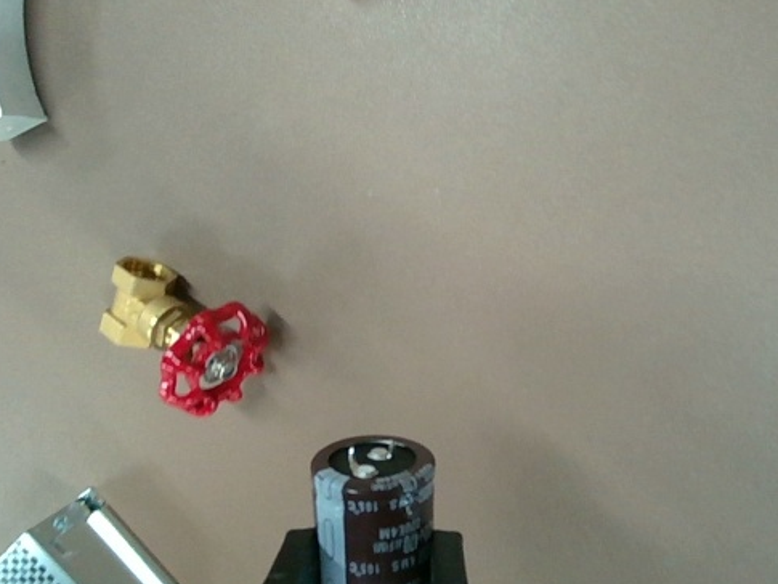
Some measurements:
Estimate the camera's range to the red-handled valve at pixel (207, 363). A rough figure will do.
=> As far as I can tell, the red-handled valve at pixel (207, 363) is 0.24 meters from the camera.
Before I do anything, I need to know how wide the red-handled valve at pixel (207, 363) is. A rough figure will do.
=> The real-world width of the red-handled valve at pixel (207, 363) is close to 0.05 meters.
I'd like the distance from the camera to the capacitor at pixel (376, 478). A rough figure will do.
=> Relative to the camera, the capacitor at pixel (376, 478) sits at a depth of 0.14 meters.
